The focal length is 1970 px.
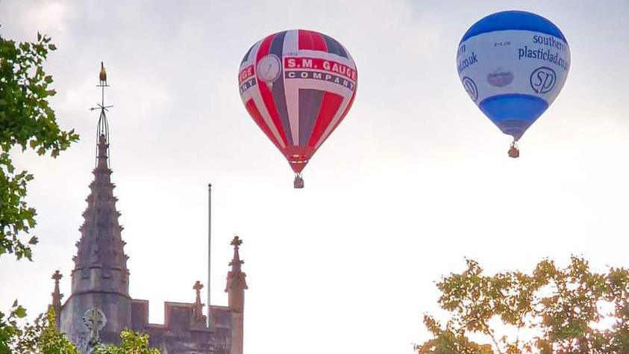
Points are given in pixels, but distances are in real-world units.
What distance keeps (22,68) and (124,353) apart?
820cm

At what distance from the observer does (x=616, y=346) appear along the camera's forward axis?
72000mm

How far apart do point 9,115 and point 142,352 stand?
340 inches

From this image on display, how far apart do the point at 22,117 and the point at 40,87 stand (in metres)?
0.71

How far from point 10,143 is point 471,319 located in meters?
36.5

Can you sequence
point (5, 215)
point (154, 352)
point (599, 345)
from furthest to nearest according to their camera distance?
point (599, 345)
point (154, 352)
point (5, 215)

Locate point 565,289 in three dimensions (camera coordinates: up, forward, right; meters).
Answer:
(-4.20, 73.81, 9.38)

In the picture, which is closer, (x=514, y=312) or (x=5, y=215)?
(x=5, y=215)

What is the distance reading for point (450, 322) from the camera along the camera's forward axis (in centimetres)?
7288

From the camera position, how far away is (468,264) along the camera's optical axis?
7450cm

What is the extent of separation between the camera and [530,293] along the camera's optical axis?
243 ft

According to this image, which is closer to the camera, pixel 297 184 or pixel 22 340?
pixel 22 340

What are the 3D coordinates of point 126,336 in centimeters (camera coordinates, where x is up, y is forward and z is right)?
(-371, 4588, -437)

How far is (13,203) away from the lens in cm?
3853

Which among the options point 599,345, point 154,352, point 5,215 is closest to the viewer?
point 5,215

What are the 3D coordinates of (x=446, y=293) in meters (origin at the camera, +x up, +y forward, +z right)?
(-4.32, 73.38, 4.91)

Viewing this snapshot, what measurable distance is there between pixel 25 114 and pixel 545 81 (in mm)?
43437

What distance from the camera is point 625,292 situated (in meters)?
74.0

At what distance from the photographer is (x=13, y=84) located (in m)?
39.2

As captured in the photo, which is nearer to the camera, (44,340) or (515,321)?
(44,340)

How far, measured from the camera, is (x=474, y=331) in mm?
72875

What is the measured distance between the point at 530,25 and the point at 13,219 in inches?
1748

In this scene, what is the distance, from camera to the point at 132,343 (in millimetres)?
45344
